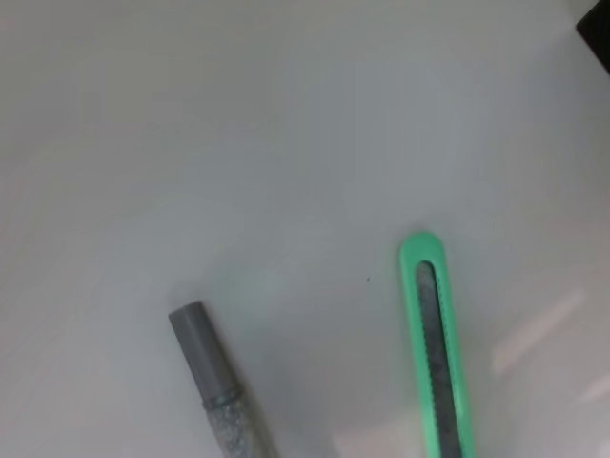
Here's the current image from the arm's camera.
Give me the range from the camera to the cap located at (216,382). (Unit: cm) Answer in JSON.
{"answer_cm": 18}

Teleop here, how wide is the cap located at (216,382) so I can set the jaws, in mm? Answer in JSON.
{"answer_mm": 12}

